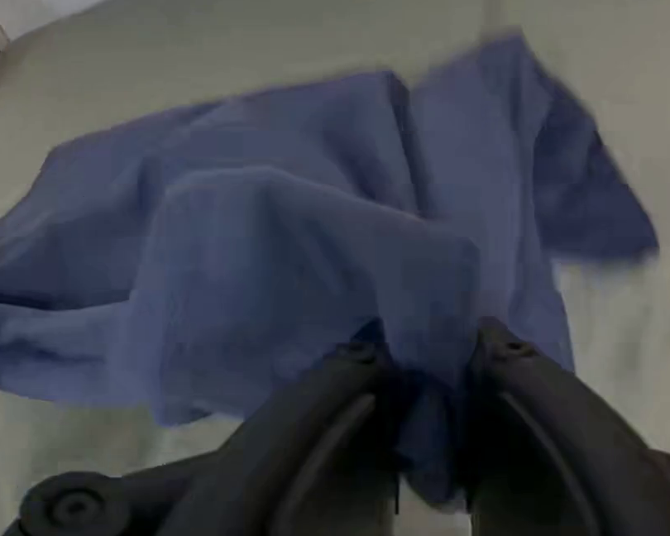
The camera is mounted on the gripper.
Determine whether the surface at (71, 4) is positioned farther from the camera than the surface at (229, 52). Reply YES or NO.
YES.
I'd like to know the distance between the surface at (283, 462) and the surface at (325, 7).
54.7 centimeters.
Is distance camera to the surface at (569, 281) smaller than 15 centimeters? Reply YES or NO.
NO.
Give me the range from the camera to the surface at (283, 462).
7.3 centimeters.
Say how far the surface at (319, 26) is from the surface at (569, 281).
39.4 centimeters.
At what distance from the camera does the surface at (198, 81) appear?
49.5 centimeters.
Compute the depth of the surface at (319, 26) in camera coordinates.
48.3 centimeters.
